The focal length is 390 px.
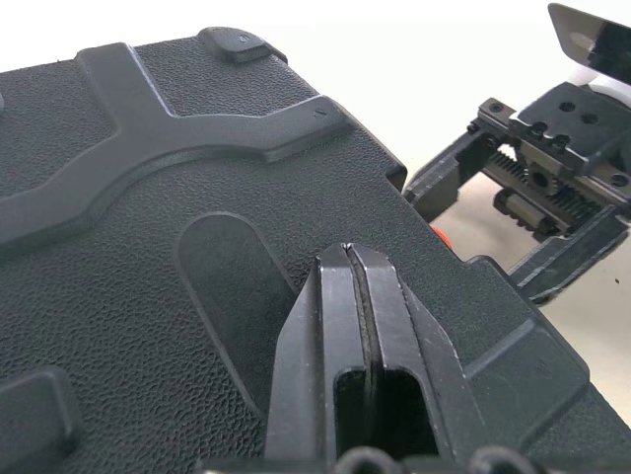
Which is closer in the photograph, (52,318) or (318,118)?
(52,318)

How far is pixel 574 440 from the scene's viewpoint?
0.098m

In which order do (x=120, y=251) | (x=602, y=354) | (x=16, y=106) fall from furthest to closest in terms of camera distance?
(x=602, y=354) → (x=16, y=106) → (x=120, y=251)

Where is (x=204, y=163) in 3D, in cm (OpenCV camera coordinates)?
(-3.5, -2.4, 12.5)

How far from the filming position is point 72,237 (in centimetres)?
10.5

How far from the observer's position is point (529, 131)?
5.94 inches

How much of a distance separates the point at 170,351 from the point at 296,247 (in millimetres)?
44

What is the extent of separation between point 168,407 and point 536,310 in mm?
102

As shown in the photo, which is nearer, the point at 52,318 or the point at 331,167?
the point at 52,318

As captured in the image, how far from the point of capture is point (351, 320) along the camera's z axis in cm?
6.6

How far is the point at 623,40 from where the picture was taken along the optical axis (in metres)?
0.129

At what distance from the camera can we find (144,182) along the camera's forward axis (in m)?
0.118

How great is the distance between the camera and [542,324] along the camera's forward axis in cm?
10.7

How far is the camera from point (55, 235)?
103 millimetres

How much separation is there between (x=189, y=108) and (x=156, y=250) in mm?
59

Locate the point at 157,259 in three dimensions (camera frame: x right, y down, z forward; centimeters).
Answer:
(-4.2, 0.6, 10.5)

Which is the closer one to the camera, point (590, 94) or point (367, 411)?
point (367, 411)

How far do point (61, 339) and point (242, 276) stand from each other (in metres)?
0.044

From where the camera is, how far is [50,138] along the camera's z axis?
124 millimetres

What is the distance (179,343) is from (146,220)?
39 mm

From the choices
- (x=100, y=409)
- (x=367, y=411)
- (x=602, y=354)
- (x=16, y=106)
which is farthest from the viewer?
(x=602, y=354)

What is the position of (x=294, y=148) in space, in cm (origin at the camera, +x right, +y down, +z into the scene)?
(-0.6, -3.0, 13.3)
